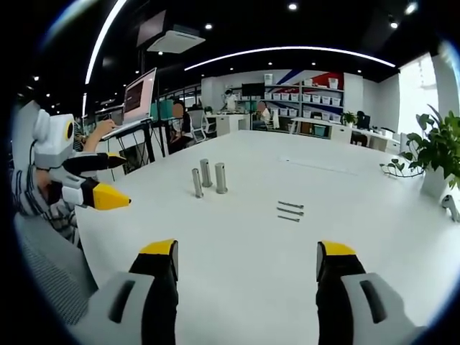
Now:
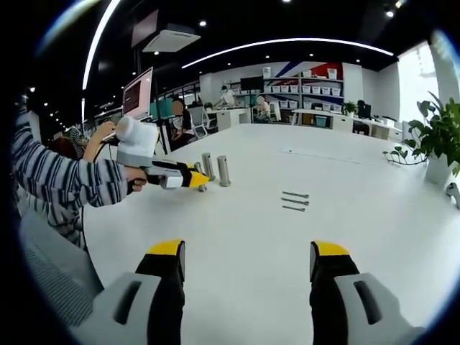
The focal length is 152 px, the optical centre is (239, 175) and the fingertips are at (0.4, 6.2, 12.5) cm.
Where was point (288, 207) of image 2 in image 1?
[283, 217]
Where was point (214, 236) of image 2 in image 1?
[209, 242]
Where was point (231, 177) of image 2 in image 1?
[228, 184]
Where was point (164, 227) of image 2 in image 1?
[160, 229]
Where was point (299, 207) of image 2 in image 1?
[294, 217]
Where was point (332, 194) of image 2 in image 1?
[327, 205]
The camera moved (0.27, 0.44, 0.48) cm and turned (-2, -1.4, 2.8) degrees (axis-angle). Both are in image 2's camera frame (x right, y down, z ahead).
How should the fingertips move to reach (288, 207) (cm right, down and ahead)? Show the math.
Match in image 1: (283, 217)
Lens distortion: small
Without the rotation = (283, 217) rotated by (2, 1.4, -2.8) degrees = (289, 209)
Disparity in y = 209 - 207 = 2 px, too small to triangulate
Depth ≈ 24.9 cm
Right of the camera ≈ 8.5 cm
Down from the camera ≈ 5.5 cm
Offset = (right, down, depth) - fingertips = (8.5, 5.5, 24.9) - (0.4, 6.2, 12.5) = (8.1, -0.7, 12.4) cm
Between the fingers? no
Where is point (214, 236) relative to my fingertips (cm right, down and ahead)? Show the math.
Match in image 1: (209, 242)
Lens distortion: small
Without the rotation = (209, 242) rotated by (2, 1.4, -2.8) degrees = (216, 237)
Disparity in x = 216 - 214 = 2 px, too small to triangulate
Depth ≈ 20.4 cm
Right of the camera ≈ -3.6 cm
Down from the camera ≈ 8.8 cm
Offset = (right, down, depth) - fingertips = (-3.6, 8.8, 20.4) - (0.4, 6.2, 12.5) = (-4.0, 2.6, 7.9) cm
Between the fingers? no
